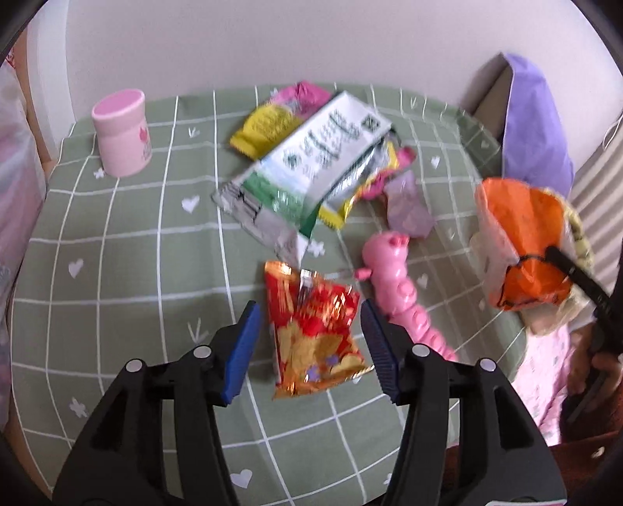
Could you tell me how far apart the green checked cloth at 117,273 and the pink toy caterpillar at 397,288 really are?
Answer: about 7.9 inches
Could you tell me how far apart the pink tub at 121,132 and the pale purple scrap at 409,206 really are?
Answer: about 11.4 inches
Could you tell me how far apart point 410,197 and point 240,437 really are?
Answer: about 11.0 inches
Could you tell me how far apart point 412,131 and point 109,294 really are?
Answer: about 13.9 inches
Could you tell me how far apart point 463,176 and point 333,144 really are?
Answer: about 9.0 inches
